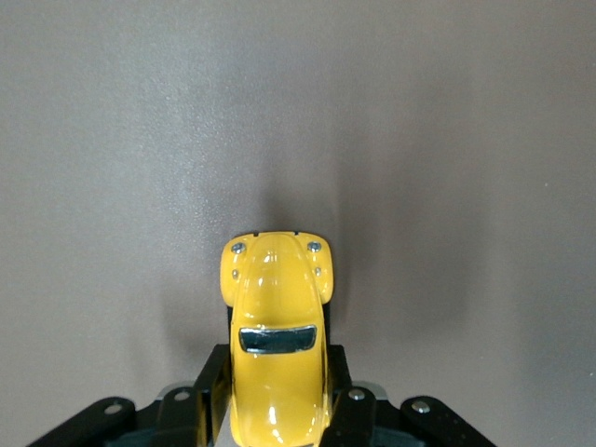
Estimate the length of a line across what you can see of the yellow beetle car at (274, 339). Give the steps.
Real span ≈ 3.7 cm
Opposite edges: (230, 339), (325, 339)
Apparent span = 325 − 230 = 95 px
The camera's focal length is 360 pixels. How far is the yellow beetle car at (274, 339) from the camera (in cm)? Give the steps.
Distance = focal length × real span ÷ apparent span = 360 × 3.7 ÷ 95 = 14.0 cm
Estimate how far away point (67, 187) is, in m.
0.155
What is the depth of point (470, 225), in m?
0.170
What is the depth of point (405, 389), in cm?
17.9
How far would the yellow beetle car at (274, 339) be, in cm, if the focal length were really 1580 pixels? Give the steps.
Distance = focal length × real span ÷ apparent span = 1580 × 3.7 ÷ 95 = 61.5 cm
